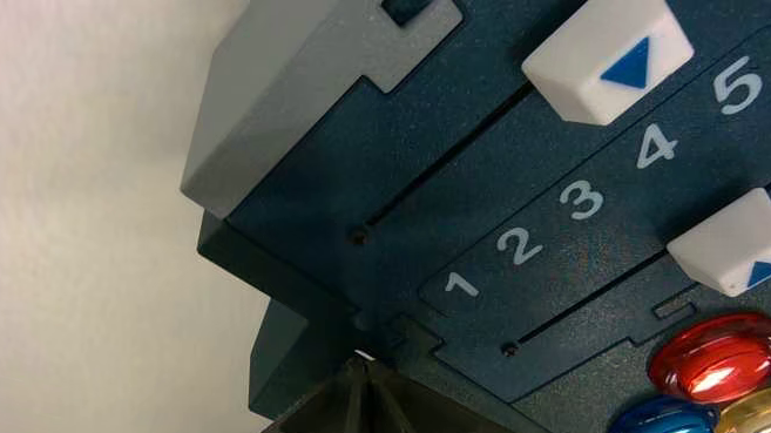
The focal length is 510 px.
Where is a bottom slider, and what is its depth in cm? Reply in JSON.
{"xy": [734, 243], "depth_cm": 9.5}
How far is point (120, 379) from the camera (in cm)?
24.8
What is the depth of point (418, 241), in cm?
10.1
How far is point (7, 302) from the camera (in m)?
0.21
